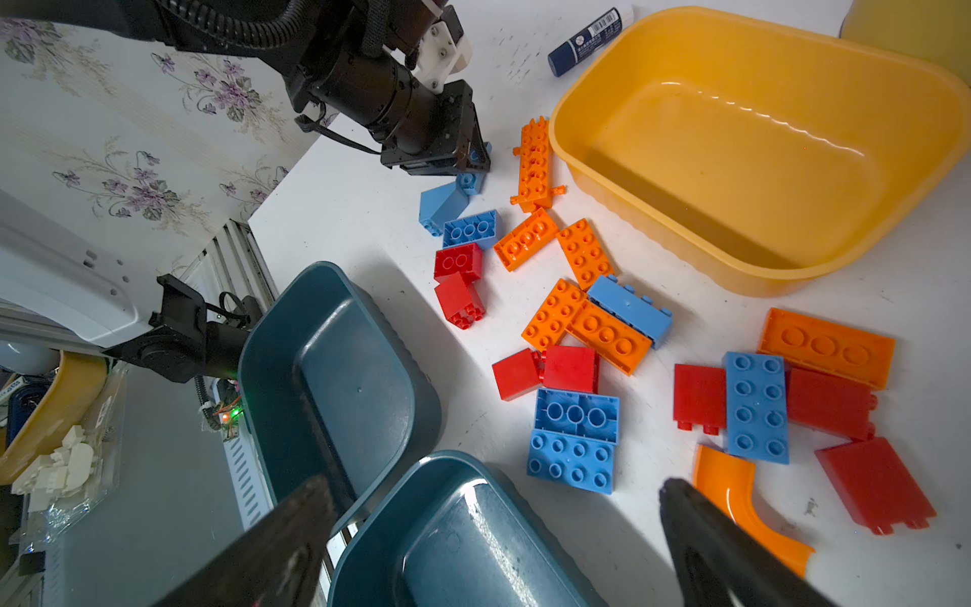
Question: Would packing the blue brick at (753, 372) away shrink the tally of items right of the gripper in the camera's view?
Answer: Yes.

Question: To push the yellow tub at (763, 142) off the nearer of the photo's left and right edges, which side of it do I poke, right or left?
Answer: Left.

